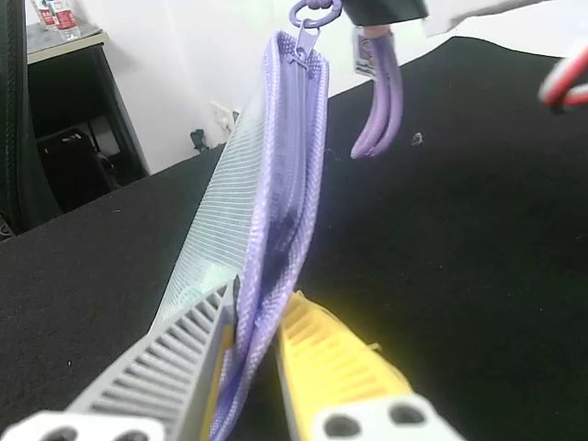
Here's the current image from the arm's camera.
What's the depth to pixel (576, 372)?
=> 9.2in.
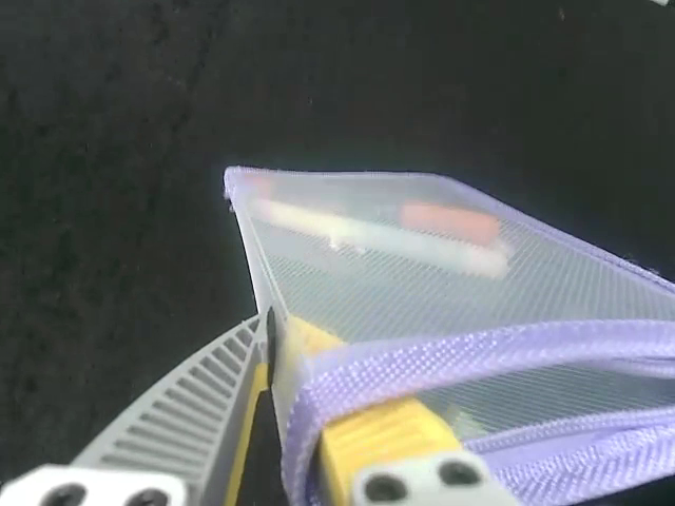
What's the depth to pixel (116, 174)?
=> 11.5in.
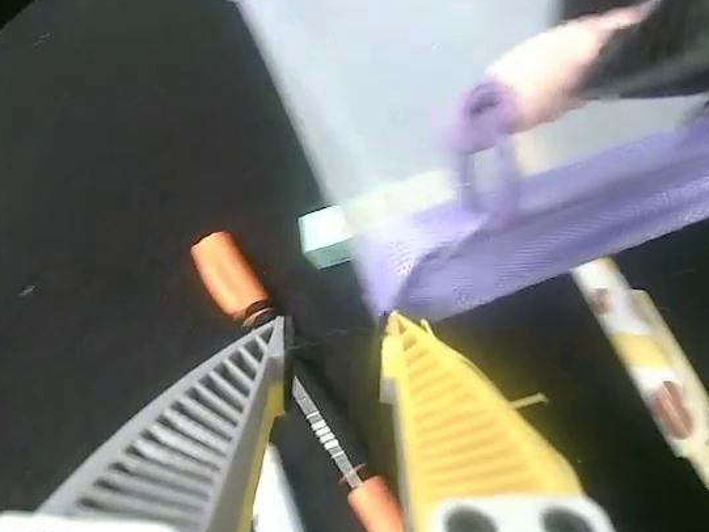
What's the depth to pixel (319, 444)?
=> 9.2in.
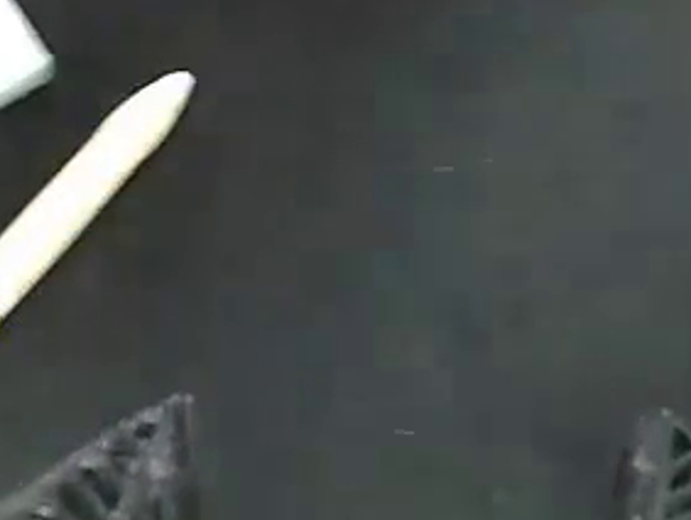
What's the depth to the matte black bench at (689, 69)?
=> 12.1in.
